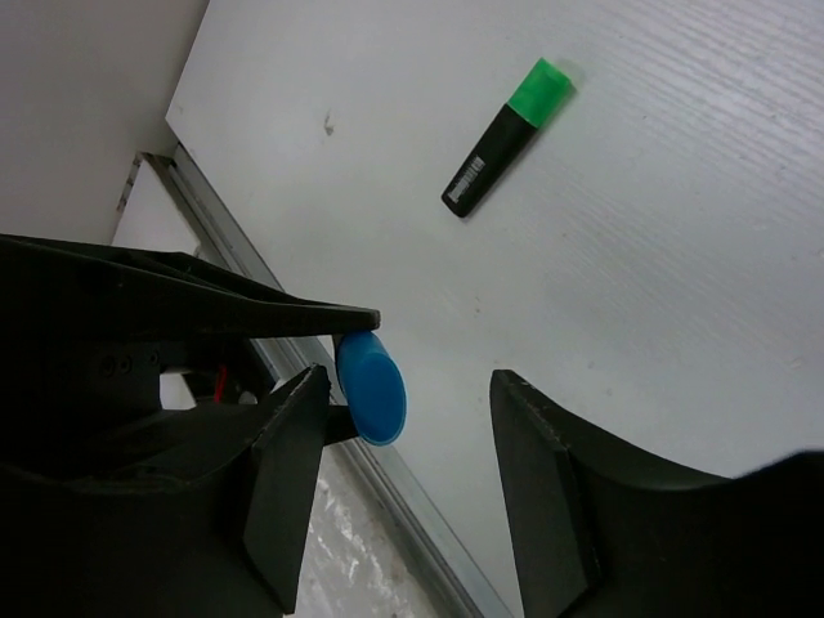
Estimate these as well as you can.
How wide is the green-capped highlighter at pixel (x=506, y=135) where the fingers would close on it? Use metres.
0.025
Along its longest axis, how long is the green-capped highlighter at pixel (x=506, y=135)? Use metres.
0.103
Please tell me the depth of the green-capped highlighter at pixel (x=506, y=135) as seen from the camera. Use metres.
0.308
